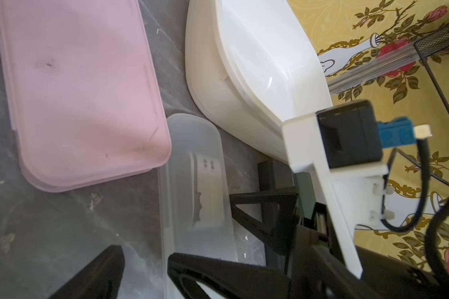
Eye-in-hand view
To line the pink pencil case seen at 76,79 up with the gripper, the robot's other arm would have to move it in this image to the right.
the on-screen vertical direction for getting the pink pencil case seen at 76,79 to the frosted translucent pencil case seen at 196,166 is down
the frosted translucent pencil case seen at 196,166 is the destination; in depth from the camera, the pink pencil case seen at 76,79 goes farther
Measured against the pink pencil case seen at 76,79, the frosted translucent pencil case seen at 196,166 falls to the right in the image.
